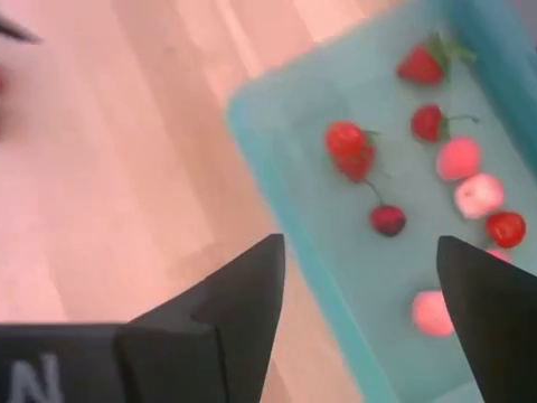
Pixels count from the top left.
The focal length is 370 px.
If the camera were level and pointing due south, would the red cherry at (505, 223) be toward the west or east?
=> west
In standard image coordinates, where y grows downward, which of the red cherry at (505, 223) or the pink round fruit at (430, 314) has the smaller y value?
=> the red cherry
